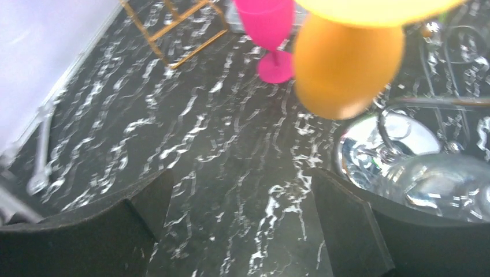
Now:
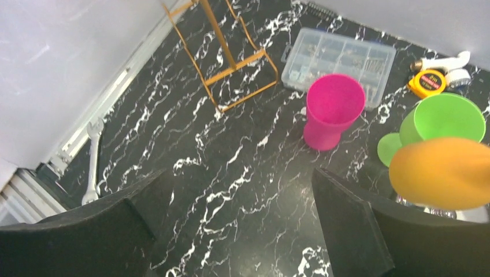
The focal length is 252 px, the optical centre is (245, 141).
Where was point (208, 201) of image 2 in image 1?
[162, 158]
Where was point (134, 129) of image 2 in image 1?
[85, 104]
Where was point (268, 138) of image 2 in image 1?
[223, 83]
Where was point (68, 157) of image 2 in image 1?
[19, 145]
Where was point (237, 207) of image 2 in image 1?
[193, 158]
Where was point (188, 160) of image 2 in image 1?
[140, 121]
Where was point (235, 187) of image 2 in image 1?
[191, 138]
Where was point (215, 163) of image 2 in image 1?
[168, 119]
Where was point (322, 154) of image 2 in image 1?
[280, 87]
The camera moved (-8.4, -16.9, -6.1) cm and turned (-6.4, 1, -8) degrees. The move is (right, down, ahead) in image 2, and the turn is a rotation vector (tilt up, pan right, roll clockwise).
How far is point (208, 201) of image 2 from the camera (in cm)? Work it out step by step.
In image 1: (162, 158)
Lens distortion: small
Without the rotation = (162, 158) rotated by (6.4, -1, 8) degrees = (157, 118)
Shift in y = 118 - 201 = -83 px
Pixels from centre = 118 - 141 = -23 px
Depth = (focal length * move down - pixels from centre * move ahead) / shift = (252 * (-16.9) - (-23) * (-6.1)) / (-83) = (-4258.8 - 140.3) / (-83) = -4399.1 / (-83) = 53.0 cm
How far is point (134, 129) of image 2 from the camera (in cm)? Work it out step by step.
In image 1: (85, 104)
Lens distortion: small
Without the rotation = (85, 104) rotated by (6.4, -1, 8) degrees = (83, 51)
Shift in y = 51 - 129 = -78 px
Pixels from centre = 51 - 141 = -90 px
Depth = (focal length * move down - pixels from centre * move ahead) / shift = (252 * (-16.9) - (-90) * (-6.1)) / (-78) = (-4258.8 - 549) / (-78) = -4807.8 / (-78) = 61.6 cm
